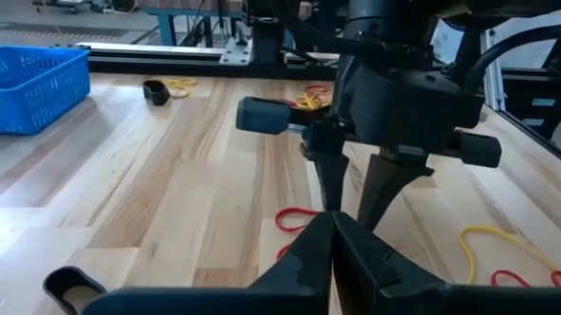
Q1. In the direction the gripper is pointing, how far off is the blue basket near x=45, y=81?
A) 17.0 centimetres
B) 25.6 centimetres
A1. B) 25.6 centimetres

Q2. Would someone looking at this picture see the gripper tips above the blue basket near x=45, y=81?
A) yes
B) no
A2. B) no

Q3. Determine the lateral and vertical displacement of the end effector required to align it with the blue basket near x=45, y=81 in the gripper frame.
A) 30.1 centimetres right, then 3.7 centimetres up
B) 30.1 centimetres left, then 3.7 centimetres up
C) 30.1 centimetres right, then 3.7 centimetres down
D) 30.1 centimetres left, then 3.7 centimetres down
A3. B) 30.1 centimetres left, then 3.7 centimetres up

